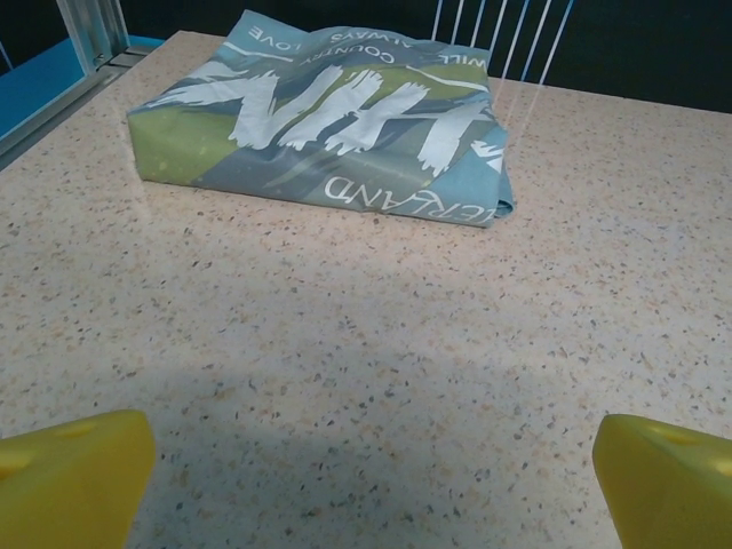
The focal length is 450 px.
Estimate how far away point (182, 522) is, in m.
0.143
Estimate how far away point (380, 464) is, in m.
0.162
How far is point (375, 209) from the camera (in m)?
0.258
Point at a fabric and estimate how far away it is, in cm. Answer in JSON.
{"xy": [341, 117], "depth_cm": 26.0}
